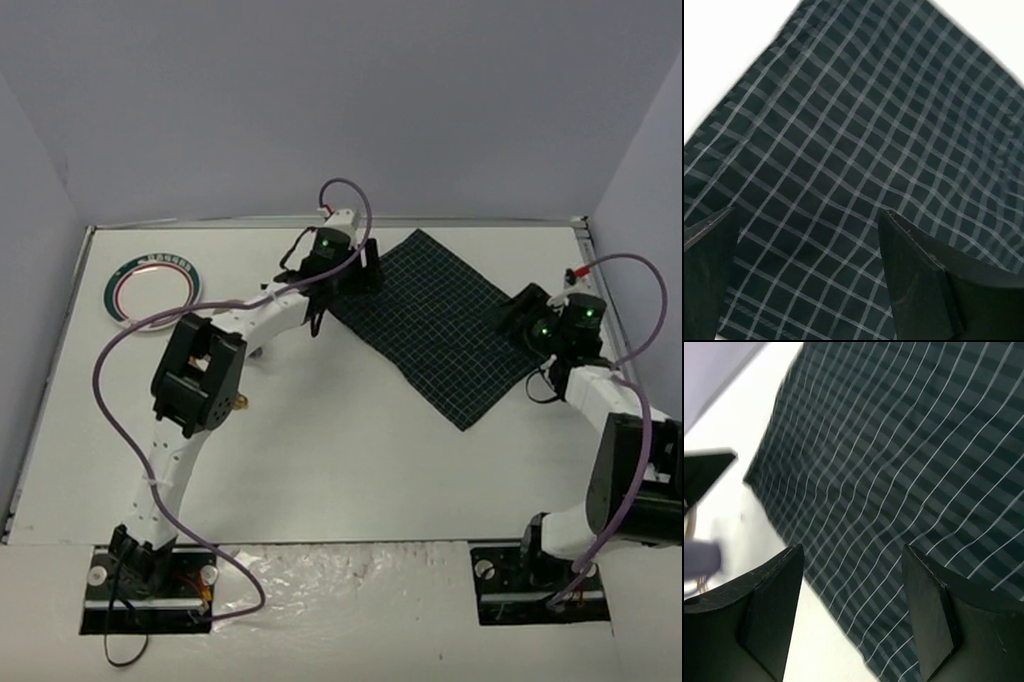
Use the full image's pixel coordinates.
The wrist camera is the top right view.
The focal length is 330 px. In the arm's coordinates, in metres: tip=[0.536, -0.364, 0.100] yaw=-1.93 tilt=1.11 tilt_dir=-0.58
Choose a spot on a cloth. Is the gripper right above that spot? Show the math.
Cloth: pixel (890, 140)
Going straight down, the gripper lands at: (771, 222)
Error right in the picture ≈ 0.087 m
Error up in the picture ≈ 0.062 m
Picture right, in the arm's axes = (cos(yaw), sin(yaw)) = (cos(-1.93), sin(-1.93)) = (-0.352, -0.936)
Picture up, in the arm's axes = (-sin(yaw), cos(yaw)) = (0.936, -0.352)
Move = error right × picture right + error up × picture up = 0.087 × (-0.352, -0.936) + 0.062 × (0.936, -0.352) = (0.027, -0.103) m
New position = tip + move = (0.536, -0.364) + (0.027, -0.103) = (0.563, -0.467) m
Distance to move = √(0.027² + (-0.103)²) = 0.106 m
Lined up (within 0.02 m)? 0.106 ≥ 0.02, so no
